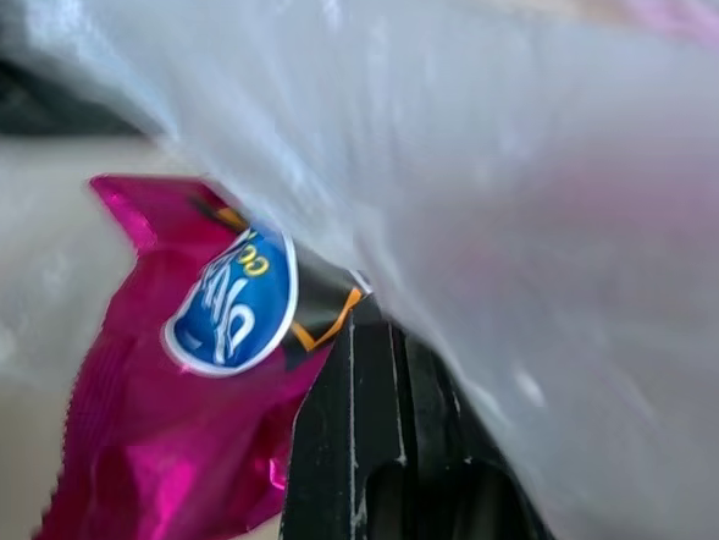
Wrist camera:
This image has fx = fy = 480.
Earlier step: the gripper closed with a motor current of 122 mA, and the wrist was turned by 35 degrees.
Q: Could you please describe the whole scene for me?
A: A shiny magenta packet with a blue oval logo and a black and orange patch lies on a pale surface, with a black gripper jaw reaching in beside it from the bottom. A blurry sheet of translucent, whitish plastic covers much of the upper and right side of the view. Something dark is also visible at the left edge.
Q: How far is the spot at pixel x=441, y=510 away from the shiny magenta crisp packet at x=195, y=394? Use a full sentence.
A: The estimated distance from the shiny magenta crisp packet at x=195, y=394 to the spot at pixel x=441, y=510 is 5.4 cm.
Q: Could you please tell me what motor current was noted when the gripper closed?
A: 122 mA
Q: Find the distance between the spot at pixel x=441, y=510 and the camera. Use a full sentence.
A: Relative to the camera, the spot at pixel x=441, y=510 sits at a depth of 6.1 cm.
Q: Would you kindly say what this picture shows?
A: It shows a close-up of a black gripper next to a shiny magenta packet, partly hidden by a translucent plastic sheet.
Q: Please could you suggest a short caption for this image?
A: Magenta packet beneath translucent plastic
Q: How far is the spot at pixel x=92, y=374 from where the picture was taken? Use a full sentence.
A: From where the picture was taken, the spot at pixel x=92, y=374 is about 8.9 cm away.
